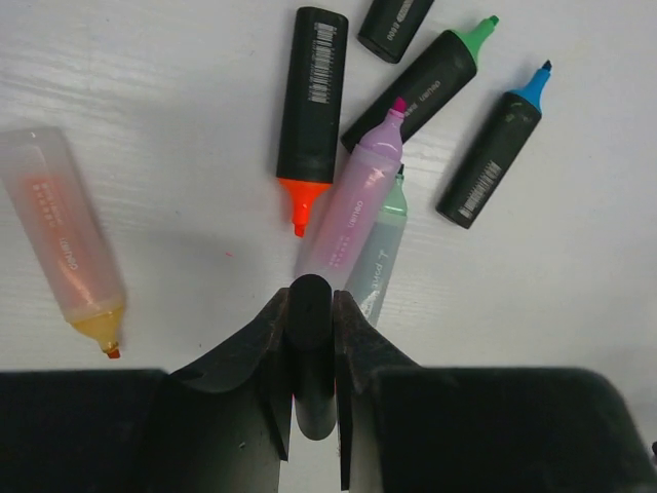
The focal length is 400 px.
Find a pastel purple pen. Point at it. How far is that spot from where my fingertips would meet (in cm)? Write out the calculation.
Where the fingertips would meet: at (315, 296), depth ~ 14.9 cm
Pastel purple pen: at (365, 184), depth ~ 18.5 cm
Forward = object depth - fingertip depth = 18.5 - 14.9 = 3.6 cm
Right of the fingertips ~ 2.2 cm
Down from the fingertips ~ -4.7 cm
Straight-line distance = sqrt(forward**2 + right**2 + down**2) = sqrt(3.6**2 + 2.2**2 + (-4.7)**2) = 6.3 cm
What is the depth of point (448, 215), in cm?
22.1
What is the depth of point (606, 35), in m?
0.233
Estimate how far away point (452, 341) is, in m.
0.260
